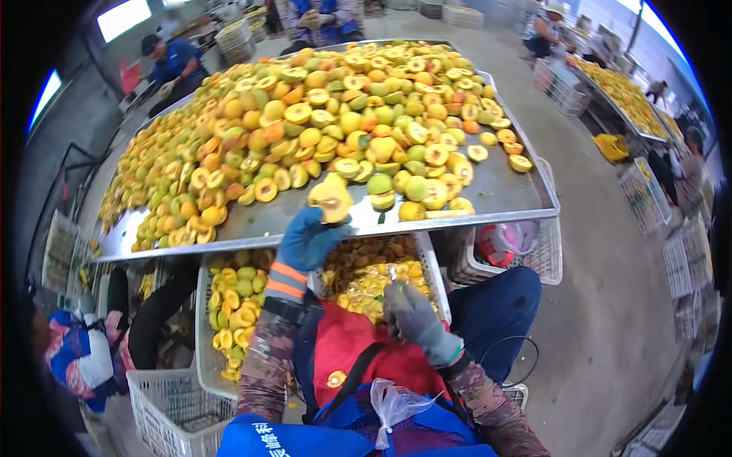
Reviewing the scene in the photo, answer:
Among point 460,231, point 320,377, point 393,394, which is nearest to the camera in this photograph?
point 393,394

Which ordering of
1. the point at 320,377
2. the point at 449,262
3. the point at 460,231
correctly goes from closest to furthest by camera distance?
the point at 320,377
the point at 460,231
the point at 449,262

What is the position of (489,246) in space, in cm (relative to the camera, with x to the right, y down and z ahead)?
(42.9, 3.9, 79.4)

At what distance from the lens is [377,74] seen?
25.40 inches

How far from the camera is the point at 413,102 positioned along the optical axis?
615 mm

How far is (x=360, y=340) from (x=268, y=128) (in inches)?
21.58

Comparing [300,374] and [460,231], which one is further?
[460,231]

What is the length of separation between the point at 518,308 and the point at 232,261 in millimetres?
845

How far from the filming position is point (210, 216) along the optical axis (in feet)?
1.714

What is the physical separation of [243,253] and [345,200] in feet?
1.759

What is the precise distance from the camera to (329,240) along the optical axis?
1.281 feet

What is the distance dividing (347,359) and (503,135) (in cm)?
75.8

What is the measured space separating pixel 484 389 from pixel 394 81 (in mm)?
795

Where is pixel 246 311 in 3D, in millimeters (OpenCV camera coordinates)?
(-375, 221, 597)

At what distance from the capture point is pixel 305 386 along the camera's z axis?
16.97 inches

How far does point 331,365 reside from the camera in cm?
43.7

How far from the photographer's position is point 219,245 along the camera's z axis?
1.675ft

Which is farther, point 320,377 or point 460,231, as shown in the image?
point 460,231

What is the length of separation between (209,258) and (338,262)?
0.486m

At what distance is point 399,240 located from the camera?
32.03 inches

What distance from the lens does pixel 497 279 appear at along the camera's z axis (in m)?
0.451

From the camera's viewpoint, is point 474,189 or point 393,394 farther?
point 474,189

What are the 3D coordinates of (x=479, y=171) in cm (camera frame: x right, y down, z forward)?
(30.4, -18.6, 60.4)
